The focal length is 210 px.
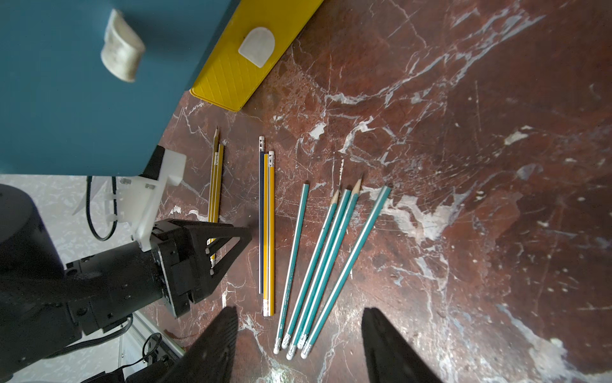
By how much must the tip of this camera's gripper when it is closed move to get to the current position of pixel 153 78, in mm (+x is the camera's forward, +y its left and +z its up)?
(12, 73, 104)

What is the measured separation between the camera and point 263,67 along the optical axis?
0.270 meters

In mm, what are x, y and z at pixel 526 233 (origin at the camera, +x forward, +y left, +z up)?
(139, -147, -25)

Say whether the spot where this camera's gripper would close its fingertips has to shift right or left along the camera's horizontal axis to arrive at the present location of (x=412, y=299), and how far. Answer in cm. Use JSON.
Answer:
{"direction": "right", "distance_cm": 9.3}

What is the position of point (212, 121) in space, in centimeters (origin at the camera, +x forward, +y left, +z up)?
(36.7, 14.8, 11.2)

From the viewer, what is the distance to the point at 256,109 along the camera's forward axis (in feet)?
0.984

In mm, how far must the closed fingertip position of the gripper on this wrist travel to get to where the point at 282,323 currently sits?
181

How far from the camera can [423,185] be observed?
17.5 centimetres

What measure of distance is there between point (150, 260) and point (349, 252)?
184mm

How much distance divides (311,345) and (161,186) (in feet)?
0.694

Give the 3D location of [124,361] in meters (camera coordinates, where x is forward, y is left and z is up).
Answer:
(0.559, 0.453, -0.410)

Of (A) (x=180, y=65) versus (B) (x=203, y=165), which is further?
(B) (x=203, y=165)

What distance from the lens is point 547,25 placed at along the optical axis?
138 mm

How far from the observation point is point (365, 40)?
21.0 centimetres

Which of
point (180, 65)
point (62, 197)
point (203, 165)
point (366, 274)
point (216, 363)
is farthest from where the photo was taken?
point (62, 197)

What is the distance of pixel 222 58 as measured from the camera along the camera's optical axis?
9.44 inches

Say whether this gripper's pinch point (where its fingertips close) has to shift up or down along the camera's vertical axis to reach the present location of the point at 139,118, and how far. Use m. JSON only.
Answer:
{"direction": "up", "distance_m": 0.089}

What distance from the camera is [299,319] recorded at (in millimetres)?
240

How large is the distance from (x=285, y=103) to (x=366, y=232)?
175 mm

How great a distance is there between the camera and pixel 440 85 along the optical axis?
17.1 cm

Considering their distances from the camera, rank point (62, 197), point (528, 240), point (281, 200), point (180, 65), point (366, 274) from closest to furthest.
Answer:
point (180, 65) < point (528, 240) < point (366, 274) < point (281, 200) < point (62, 197)

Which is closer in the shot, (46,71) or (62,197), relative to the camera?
(46,71)

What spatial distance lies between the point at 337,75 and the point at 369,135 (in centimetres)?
7.4

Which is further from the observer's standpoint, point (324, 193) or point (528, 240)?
point (324, 193)

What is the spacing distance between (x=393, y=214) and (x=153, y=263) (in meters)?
0.218

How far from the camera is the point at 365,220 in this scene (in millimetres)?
202

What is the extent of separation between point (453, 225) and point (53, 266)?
0.903ft
